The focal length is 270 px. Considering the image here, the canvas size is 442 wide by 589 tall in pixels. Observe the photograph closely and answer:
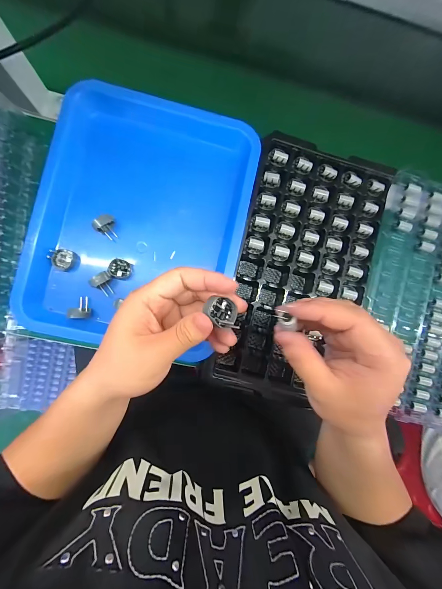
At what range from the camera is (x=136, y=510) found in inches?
8.39

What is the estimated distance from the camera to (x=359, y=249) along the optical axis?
1.297 feet

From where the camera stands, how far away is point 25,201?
342mm

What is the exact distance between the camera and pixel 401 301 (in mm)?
401

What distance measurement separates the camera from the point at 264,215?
14.92 inches

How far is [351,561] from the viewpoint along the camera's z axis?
22.6 cm

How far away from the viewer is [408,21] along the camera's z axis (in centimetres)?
125.4

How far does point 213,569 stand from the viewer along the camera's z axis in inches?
7.89

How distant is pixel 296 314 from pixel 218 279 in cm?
6.6

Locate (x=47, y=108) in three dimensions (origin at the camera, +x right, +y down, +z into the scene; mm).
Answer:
(-244, -262, 376)

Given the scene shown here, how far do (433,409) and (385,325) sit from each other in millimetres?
145

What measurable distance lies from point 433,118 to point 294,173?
1399mm

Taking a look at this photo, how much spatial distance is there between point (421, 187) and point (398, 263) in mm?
121

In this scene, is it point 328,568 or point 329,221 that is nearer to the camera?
point 328,568

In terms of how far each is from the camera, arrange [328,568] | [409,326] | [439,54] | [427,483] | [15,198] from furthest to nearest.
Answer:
[439,54] > [427,483] > [409,326] > [15,198] > [328,568]

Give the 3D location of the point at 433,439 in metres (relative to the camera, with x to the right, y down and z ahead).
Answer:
(0.501, 0.341, 0.630)

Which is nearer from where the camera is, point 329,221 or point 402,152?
point 329,221

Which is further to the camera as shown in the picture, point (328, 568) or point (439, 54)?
point (439, 54)

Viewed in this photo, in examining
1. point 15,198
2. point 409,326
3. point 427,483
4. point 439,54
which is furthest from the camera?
point 439,54

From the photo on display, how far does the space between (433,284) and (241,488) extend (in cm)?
39.5

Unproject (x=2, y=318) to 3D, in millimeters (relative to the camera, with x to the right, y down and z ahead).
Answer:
(-272, 30, 334)

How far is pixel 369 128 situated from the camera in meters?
1.637

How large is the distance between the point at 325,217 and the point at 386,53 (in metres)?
1.684
